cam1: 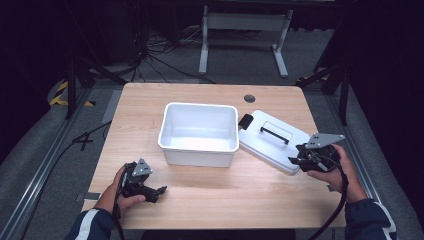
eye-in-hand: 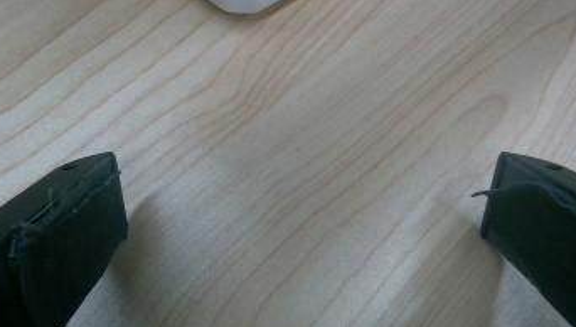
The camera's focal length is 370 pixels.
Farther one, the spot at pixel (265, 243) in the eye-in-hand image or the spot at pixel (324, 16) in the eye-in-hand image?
The spot at pixel (324, 16) in the eye-in-hand image.
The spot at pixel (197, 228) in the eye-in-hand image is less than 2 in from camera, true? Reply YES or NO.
NO.
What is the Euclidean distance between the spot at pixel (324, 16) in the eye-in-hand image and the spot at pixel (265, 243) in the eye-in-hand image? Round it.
3 in.
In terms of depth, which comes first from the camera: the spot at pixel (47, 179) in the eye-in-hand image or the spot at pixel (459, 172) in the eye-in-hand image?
The spot at pixel (47, 179) in the eye-in-hand image.
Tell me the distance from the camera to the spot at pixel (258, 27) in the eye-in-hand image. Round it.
5 in.
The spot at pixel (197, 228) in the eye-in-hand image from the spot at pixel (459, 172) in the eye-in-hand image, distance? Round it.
3 in.
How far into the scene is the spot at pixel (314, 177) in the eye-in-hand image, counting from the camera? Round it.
4 in.
